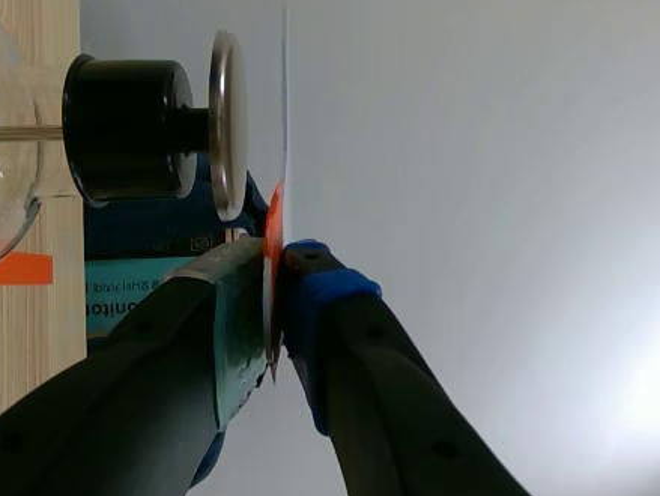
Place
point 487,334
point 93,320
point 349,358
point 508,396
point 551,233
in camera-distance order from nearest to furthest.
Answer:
point 349,358, point 93,320, point 551,233, point 487,334, point 508,396

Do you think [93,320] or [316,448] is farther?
[316,448]

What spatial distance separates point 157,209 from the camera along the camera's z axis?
20.52 inches

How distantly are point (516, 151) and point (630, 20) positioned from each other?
254 mm

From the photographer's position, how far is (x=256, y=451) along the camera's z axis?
160.0cm

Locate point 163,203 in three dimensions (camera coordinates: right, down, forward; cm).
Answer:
(-14.8, -3.9, 52.3)

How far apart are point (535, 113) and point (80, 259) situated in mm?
754

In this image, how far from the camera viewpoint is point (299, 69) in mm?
874

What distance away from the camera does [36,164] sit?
5.70 inches

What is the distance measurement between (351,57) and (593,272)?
2.262 ft

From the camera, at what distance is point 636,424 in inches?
63.06

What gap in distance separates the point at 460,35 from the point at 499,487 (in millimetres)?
874

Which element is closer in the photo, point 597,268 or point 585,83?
point 585,83

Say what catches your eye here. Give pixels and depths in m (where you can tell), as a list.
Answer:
- electroscope [131, 128]: 0.136 m
- thin sheet [280, 188]

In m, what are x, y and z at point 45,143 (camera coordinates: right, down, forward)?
(-0.069, -0.025, 0.142)

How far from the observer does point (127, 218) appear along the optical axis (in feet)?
1.68

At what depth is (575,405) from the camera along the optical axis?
1527 mm

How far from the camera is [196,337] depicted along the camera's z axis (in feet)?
0.31
